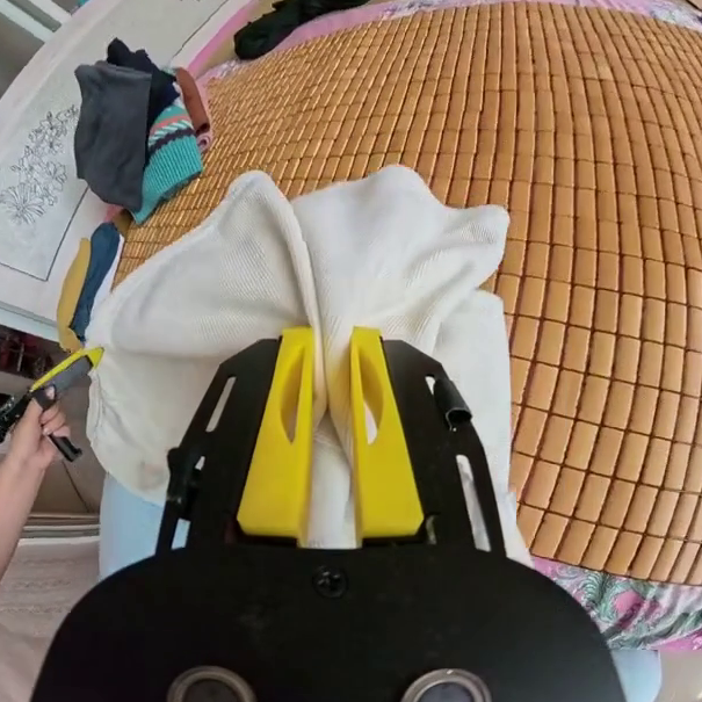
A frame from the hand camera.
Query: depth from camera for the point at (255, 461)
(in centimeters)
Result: approximately 7.0 cm
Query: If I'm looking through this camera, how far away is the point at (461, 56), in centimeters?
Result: approximately 33.4 cm
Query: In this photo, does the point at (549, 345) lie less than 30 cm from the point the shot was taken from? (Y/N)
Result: Y
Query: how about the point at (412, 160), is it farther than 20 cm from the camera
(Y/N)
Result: Y
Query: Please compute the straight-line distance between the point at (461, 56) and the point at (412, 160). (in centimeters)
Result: approximately 22.2 cm
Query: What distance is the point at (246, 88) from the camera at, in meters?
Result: approximately 0.562 m
